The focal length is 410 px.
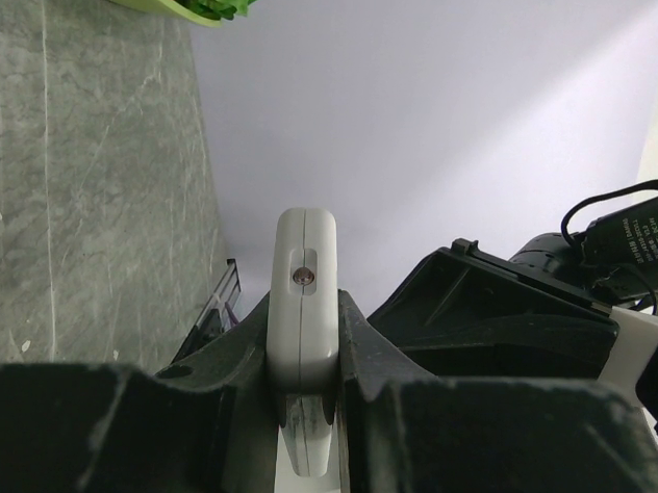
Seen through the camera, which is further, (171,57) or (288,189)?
(288,189)

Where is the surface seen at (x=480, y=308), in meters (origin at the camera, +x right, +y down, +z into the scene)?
(0.082, 0.034, 0.220)

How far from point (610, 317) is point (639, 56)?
82.0 cm

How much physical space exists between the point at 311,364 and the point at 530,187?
2.838ft

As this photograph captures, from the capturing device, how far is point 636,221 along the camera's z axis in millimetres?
242

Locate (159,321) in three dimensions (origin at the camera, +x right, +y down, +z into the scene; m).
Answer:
(-0.188, 0.084, 0.450)

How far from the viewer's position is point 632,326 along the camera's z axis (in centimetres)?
19.2

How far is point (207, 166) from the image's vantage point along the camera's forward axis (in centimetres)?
70.1

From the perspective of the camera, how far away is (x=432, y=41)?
718mm

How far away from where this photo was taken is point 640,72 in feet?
2.534

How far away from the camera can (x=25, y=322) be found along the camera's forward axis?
253 millimetres

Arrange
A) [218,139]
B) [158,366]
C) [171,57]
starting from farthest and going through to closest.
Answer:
[218,139]
[171,57]
[158,366]

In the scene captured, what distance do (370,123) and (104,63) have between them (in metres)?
0.477

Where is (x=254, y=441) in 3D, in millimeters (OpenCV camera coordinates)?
(-16, 43, 89)

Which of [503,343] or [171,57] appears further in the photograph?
[171,57]

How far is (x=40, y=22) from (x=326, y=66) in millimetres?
496

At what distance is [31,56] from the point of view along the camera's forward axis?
281mm

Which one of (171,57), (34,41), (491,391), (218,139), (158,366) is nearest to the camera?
(491,391)

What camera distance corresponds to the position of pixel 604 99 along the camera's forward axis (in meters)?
0.784

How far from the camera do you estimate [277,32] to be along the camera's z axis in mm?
695

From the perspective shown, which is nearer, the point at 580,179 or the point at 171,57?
the point at 171,57

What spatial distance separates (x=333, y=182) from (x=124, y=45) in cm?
43.7

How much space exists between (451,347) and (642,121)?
89.0 cm
